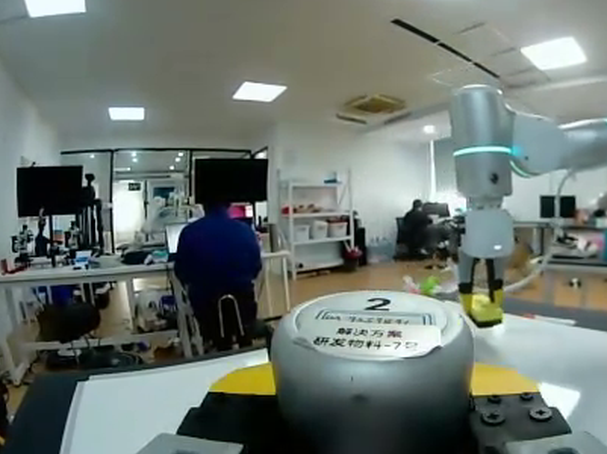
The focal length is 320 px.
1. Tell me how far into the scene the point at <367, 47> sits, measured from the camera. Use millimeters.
2751 mm
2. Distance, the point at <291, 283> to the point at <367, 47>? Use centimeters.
323.8 cm
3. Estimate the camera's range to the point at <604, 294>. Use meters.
2.151 m
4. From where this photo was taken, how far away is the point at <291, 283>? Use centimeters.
457.7 cm
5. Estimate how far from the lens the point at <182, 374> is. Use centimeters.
48.7 cm
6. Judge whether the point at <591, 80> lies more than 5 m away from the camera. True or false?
false
